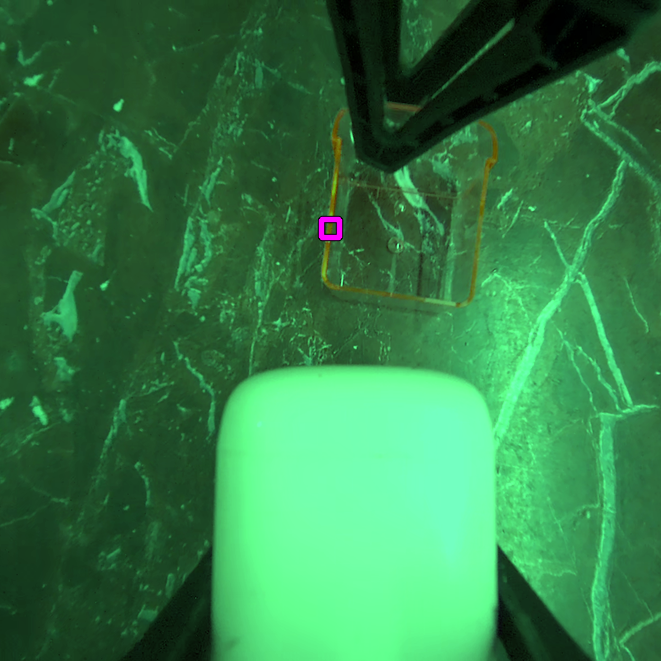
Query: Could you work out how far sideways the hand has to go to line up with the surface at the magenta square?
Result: left by 0.9 cm
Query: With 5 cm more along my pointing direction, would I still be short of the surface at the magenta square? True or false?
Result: true
